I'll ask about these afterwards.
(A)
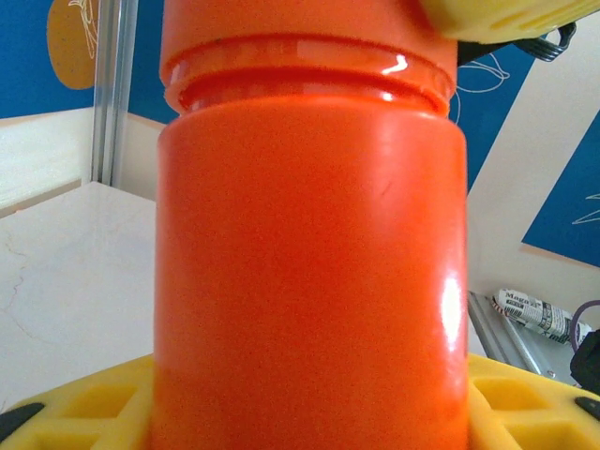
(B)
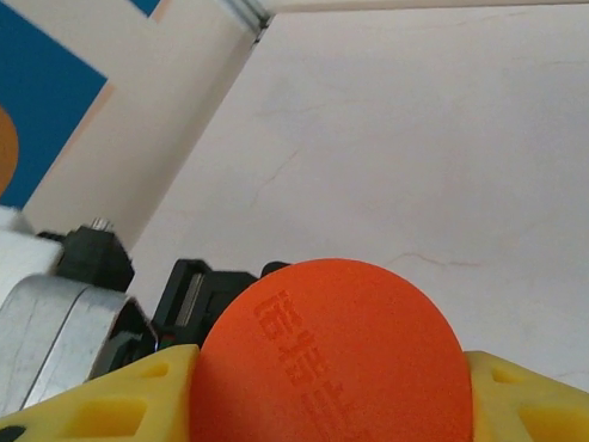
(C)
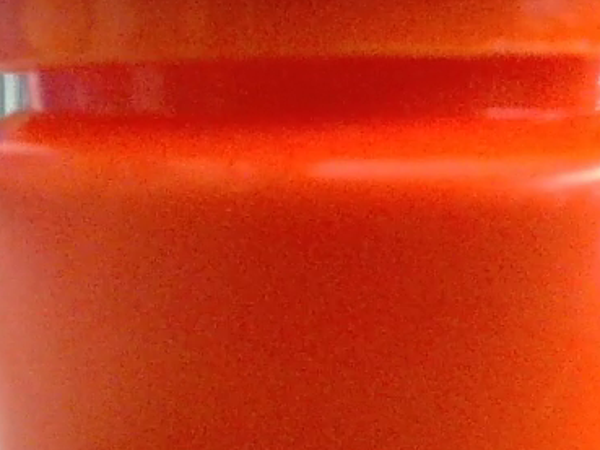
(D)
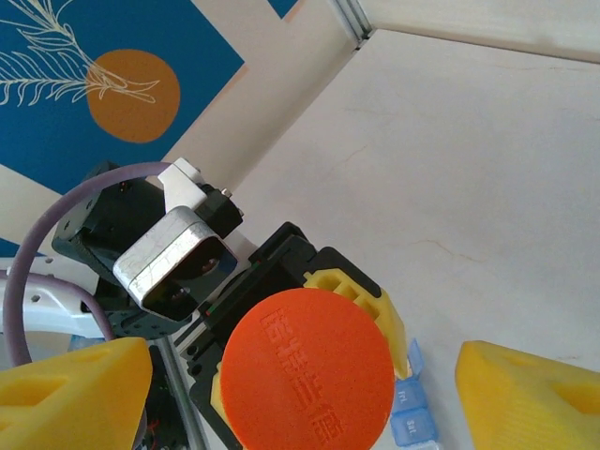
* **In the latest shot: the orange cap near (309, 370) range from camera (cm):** 10.2
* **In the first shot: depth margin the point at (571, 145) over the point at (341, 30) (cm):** 53.2
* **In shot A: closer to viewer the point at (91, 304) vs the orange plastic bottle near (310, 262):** orange plastic bottle near (310, 262)
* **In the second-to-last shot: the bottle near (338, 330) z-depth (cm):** 4.7
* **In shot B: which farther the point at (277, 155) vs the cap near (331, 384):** point at (277, 155)
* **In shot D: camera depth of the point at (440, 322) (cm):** 41.0
